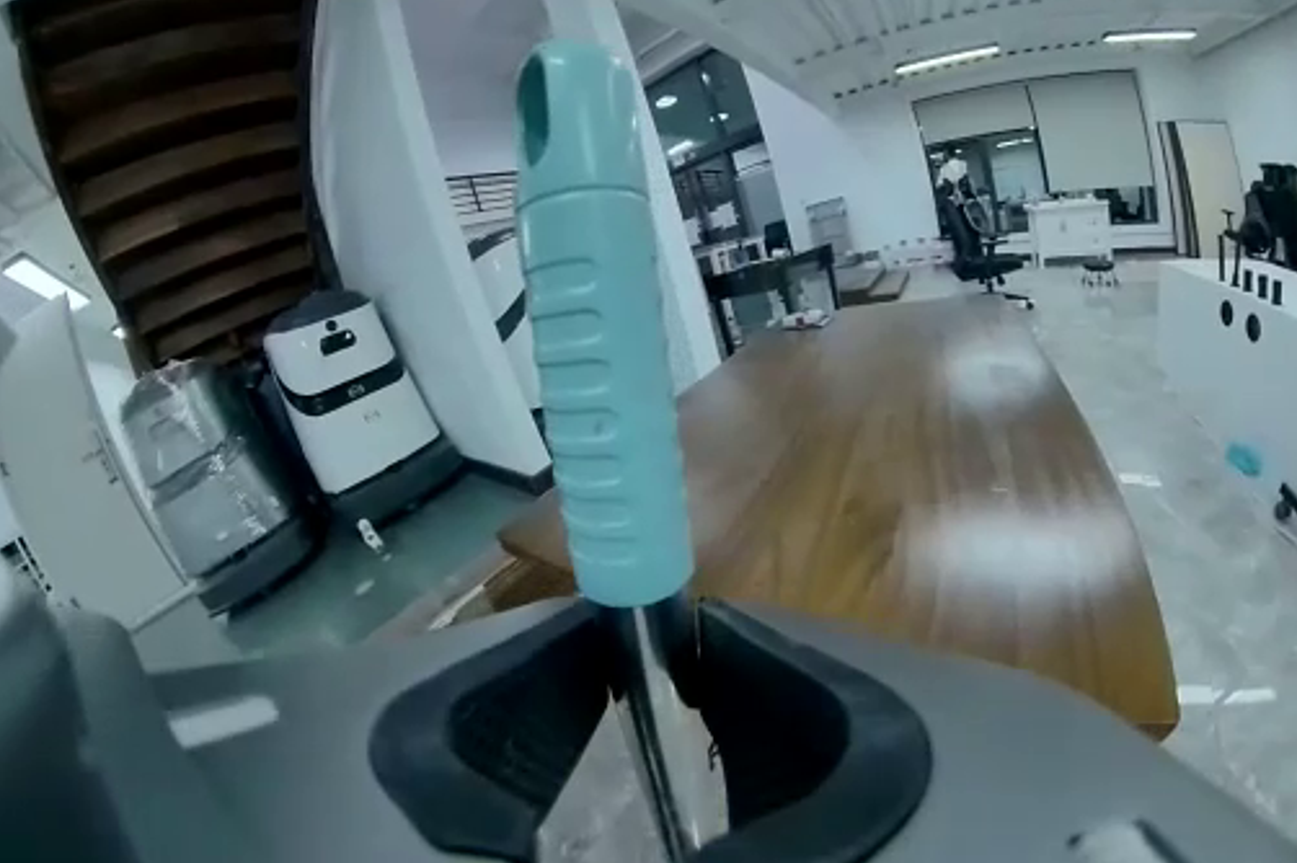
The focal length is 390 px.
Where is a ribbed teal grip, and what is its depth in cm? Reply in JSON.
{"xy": [600, 357], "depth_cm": 7.5}
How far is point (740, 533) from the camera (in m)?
0.342
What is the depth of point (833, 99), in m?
4.380
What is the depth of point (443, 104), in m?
5.306
